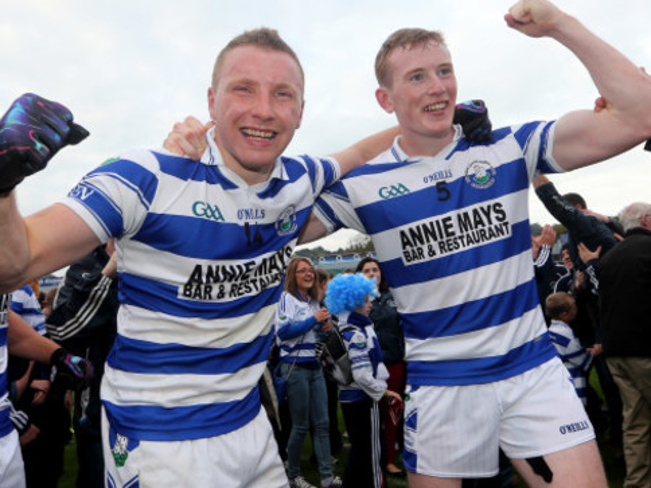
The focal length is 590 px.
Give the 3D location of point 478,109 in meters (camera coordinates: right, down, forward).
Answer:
(0.82, -0.72, 3.17)

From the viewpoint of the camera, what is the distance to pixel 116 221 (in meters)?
2.15

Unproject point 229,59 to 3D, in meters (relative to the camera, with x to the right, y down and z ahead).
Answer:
(-0.42, -0.81, 2.62)

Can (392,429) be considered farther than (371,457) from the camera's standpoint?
Yes

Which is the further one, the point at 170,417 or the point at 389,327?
the point at 389,327

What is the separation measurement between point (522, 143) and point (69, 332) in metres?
3.26

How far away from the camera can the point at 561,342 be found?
22.1ft

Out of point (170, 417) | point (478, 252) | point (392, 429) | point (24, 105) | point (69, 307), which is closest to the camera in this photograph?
point (24, 105)

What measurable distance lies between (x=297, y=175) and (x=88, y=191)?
1.08m

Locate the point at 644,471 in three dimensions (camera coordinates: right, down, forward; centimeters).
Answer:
(321, 228, 590)

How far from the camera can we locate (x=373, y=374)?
19.1 ft

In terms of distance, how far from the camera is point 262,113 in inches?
99.5

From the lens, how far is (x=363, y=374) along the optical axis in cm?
565

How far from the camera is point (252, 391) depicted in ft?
8.62

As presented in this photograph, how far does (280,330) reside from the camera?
7.37 m

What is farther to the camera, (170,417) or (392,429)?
(392,429)

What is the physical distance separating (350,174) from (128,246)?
137cm

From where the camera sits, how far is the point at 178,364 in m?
2.38

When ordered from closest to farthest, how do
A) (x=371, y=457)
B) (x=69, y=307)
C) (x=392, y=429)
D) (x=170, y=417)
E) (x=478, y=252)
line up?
1. (x=170, y=417)
2. (x=478, y=252)
3. (x=69, y=307)
4. (x=371, y=457)
5. (x=392, y=429)

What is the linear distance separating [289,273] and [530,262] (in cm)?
516

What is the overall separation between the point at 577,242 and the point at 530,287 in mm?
4506

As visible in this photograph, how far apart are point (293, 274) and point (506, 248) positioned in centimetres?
509

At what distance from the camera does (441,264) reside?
3.00 meters
